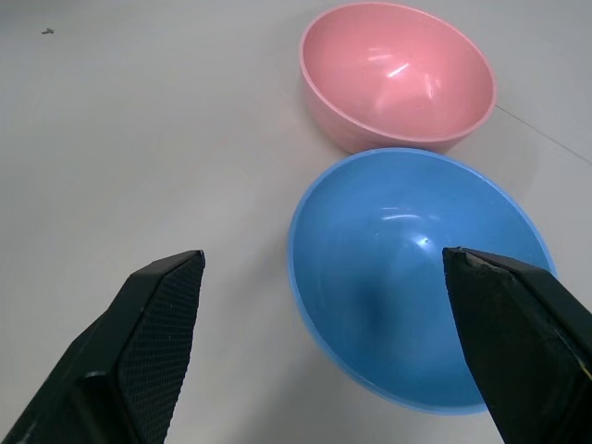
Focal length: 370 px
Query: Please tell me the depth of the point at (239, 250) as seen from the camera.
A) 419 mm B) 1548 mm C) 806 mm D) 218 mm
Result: D)
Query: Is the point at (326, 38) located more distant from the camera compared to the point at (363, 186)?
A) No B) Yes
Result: B)
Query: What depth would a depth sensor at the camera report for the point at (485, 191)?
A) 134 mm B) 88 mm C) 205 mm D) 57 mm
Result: C)
